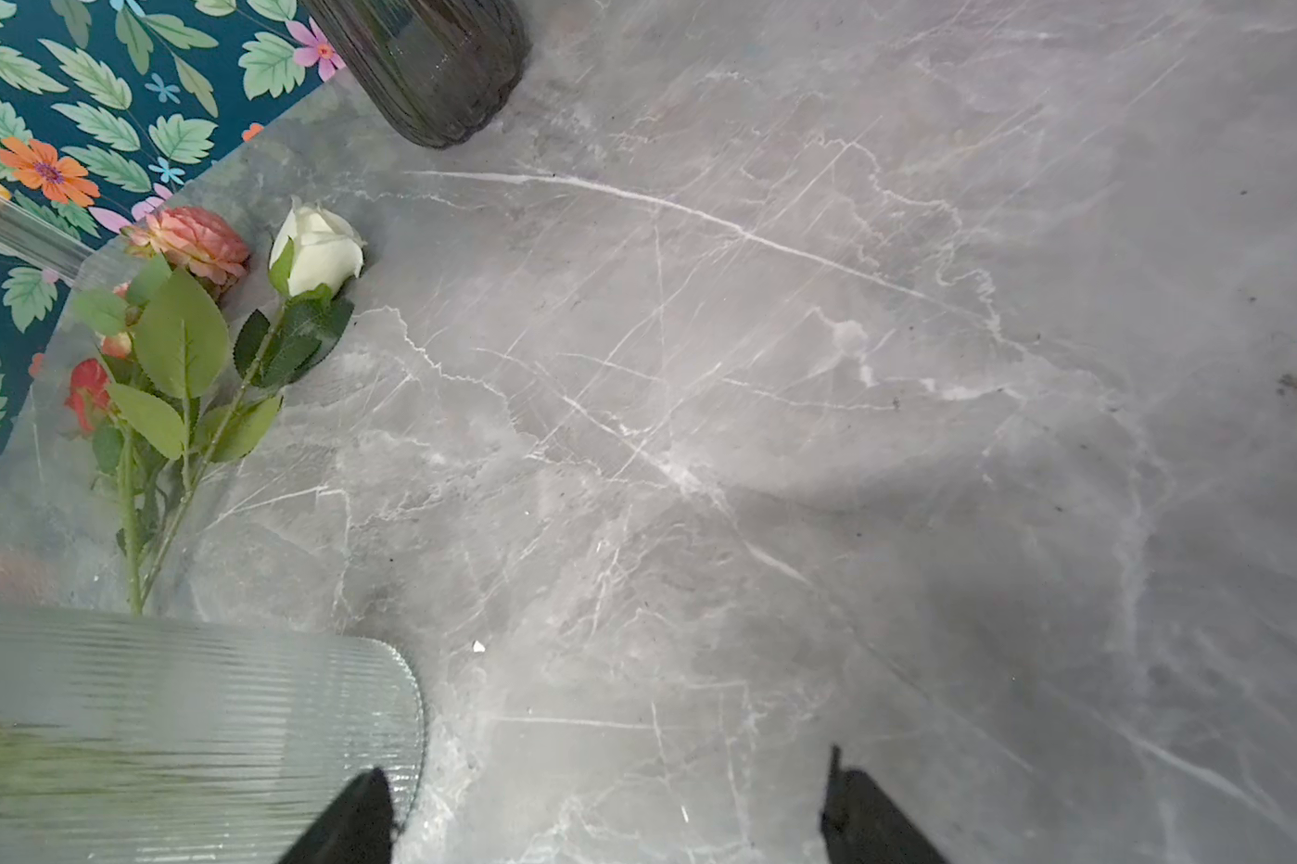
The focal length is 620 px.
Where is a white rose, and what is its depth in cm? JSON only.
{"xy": [331, 250], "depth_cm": 37.1}
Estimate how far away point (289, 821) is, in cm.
20.2
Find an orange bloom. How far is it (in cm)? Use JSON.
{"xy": [53, 173], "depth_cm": 68.1}
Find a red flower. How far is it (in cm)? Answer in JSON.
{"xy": [90, 412], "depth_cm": 45.1}
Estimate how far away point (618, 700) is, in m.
0.210
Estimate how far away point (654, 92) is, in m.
0.314
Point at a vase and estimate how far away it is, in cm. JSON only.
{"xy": [424, 27], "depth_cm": 33.7}
